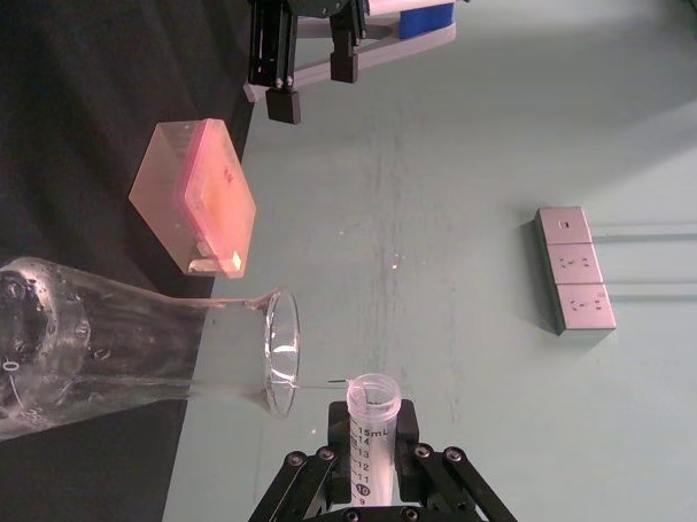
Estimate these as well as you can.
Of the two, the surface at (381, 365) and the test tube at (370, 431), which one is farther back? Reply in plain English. From the camera's viewpoint, the farther of the surface at (381, 365) and the test tube at (370, 431) is the surface at (381, 365).
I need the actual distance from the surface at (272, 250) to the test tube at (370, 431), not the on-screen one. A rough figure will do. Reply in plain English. The test tube at (370, 431) lies at a distance from the surface at (272, 250) of about 0.79 metres.
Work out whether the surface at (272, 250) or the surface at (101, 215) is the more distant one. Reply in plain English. Seen from the camera, of the surface at (272, 250) and the surface at (101, 215) the further one is the surface at (272, 250).
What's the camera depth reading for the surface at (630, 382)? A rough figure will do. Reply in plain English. From where the picture was taken, the surface at (630, 382) is about 0.74 metres away.
